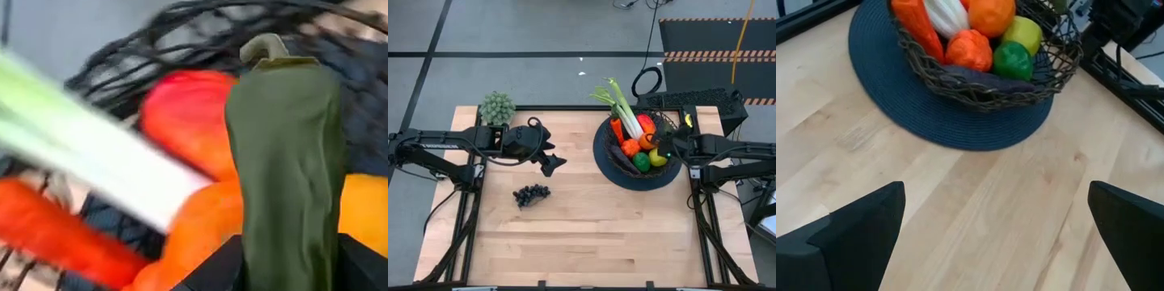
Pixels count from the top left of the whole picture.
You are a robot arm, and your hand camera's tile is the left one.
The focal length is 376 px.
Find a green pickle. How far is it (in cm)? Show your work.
Position in the image: (284, 193)
Endpoints: (244, 225), (336, 219)
Size in the image = sqrt((336 - 244)^2 + (225 - 219)^2) = 92 px
Physical size: about 2.3 cm
Distance = focal length * physical size / size in the image = 376 * 2.3 / 92 = 9.4 cm
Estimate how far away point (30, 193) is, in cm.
22.3
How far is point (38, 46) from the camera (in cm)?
211.8
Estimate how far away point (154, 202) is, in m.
0.214
